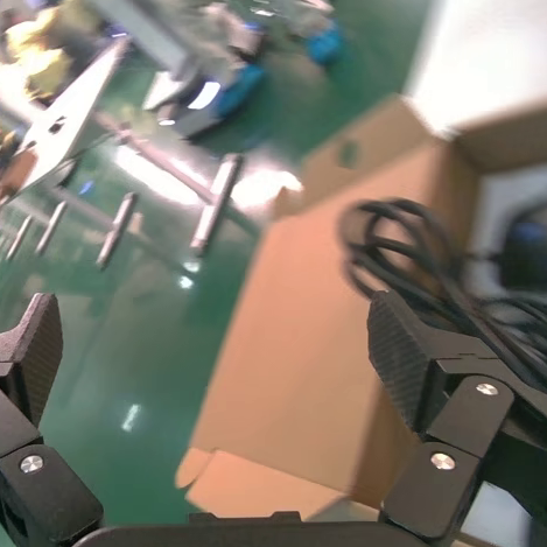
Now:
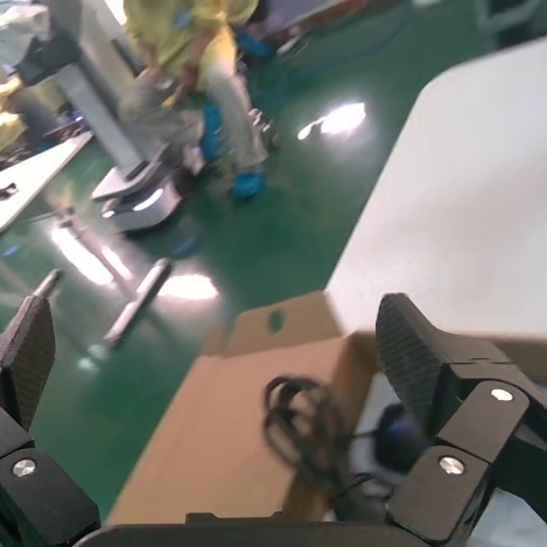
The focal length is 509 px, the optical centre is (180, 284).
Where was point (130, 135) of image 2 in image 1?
[170, 31]
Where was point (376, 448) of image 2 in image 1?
[498, 272]
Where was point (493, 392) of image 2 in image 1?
on the gripper
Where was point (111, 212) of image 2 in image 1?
[171, 121]
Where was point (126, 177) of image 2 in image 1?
[176, 78]
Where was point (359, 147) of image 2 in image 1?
out of view
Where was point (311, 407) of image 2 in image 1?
[403, 233]
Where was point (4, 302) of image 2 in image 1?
[91, 239]
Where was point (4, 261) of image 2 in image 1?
[82, 199]
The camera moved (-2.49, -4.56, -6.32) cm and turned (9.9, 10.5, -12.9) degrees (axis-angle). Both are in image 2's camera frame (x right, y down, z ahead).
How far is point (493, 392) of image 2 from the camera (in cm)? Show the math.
In image 1: it moves with the camera, so can't triangulate
Depth ≈ 10.4 cm
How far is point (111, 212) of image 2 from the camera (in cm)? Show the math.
In image 1: (171, 121)
Lens distortion: small
Corrected for the turn = (171, 121) rotated by (-9.9, -10.5, 12.9) degrees = (105, 203)
Parallax in y = 203 - 212 = -9 px, too small to triangulate
Depth ≈ 283.0 cm
